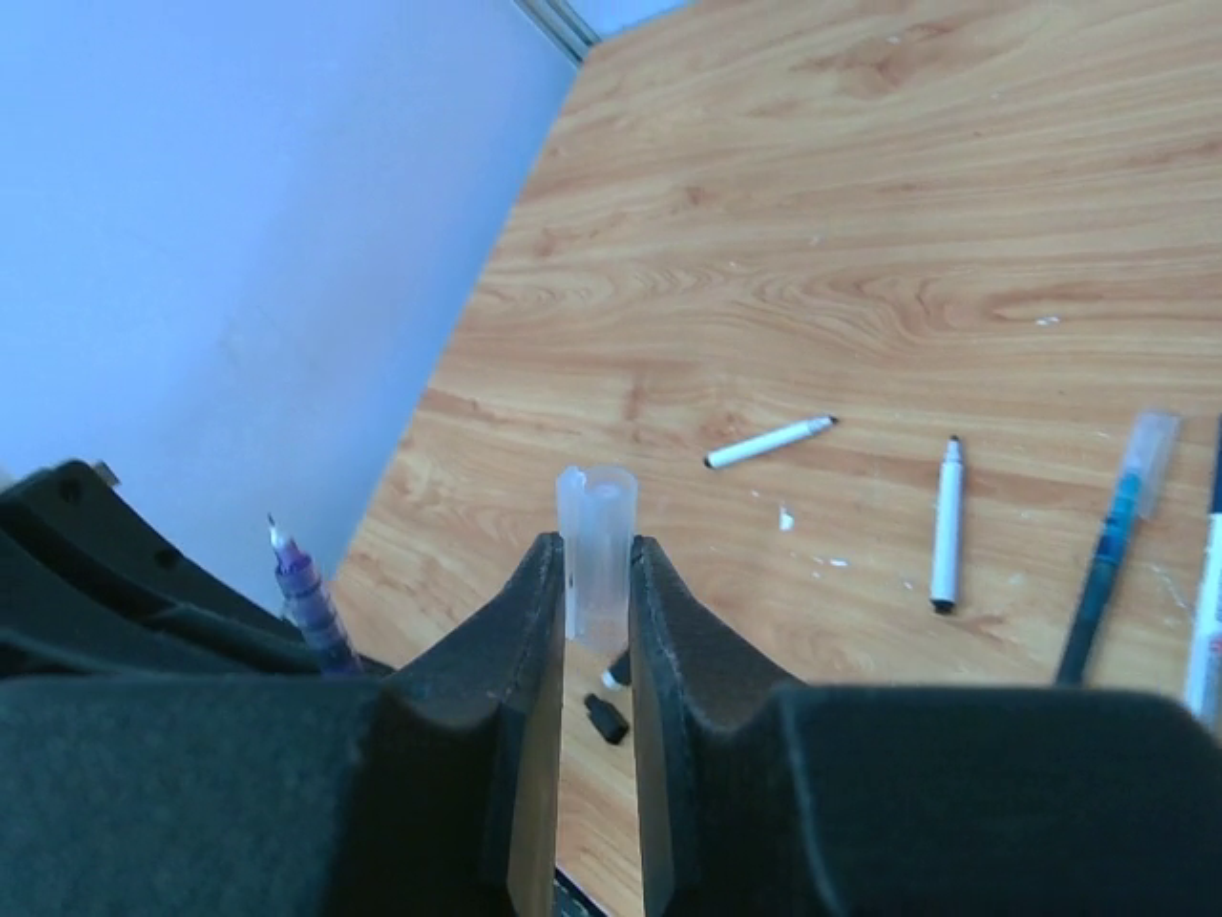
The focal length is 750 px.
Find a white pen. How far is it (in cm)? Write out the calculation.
Position in the image: (944, 581)
Opposite edges: (943, 614), (951, 438)
Span in the image = √((951 − 943)² + (614 − 438)²) = 176 px
Real span ≈ 8.4 cm
Depth = focal length × real span ÷ span in the image = 750 × 8.4 ÷ 176 = 35.8 cm
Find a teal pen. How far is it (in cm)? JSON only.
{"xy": [1152, 440], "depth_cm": 29.6}
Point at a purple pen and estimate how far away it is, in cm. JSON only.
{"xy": [308, 600], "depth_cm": 17.9}
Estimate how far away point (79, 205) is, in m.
0.621
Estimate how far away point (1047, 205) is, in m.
0.376
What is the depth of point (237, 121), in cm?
68.4
